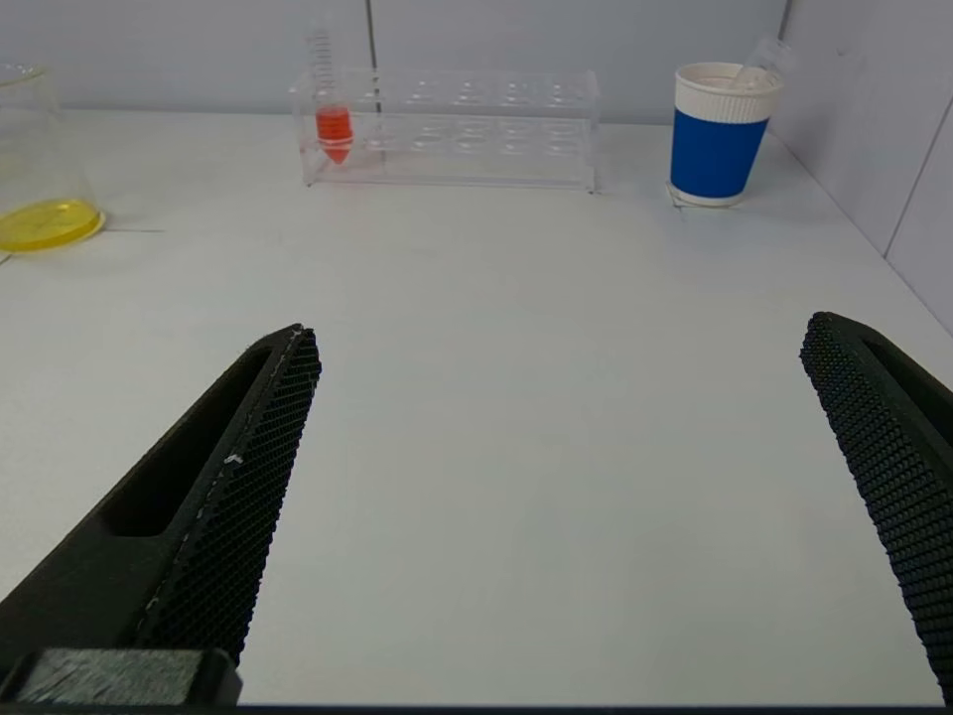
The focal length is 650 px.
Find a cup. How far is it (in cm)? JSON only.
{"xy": [720, 110], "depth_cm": 45.3}
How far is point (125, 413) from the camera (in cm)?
31.2
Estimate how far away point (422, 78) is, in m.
0.650
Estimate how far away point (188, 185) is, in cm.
52.3
